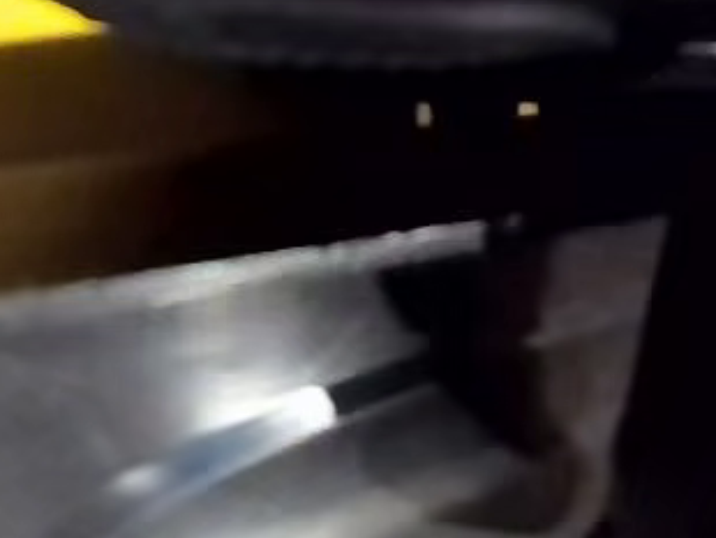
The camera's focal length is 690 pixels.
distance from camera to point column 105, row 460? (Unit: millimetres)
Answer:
I'd say 91 millimetres.
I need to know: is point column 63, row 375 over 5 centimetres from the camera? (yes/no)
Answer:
Yes
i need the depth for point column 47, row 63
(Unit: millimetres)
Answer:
It's roughly 81 millimetres from the lens.
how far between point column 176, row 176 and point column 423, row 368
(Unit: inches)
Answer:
Approximately 1.4 inches.
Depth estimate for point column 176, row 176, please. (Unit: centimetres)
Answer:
8.0 centimetres.
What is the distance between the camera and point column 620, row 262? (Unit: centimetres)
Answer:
The camera is 7.9 centimetres from point column 620, row 262.
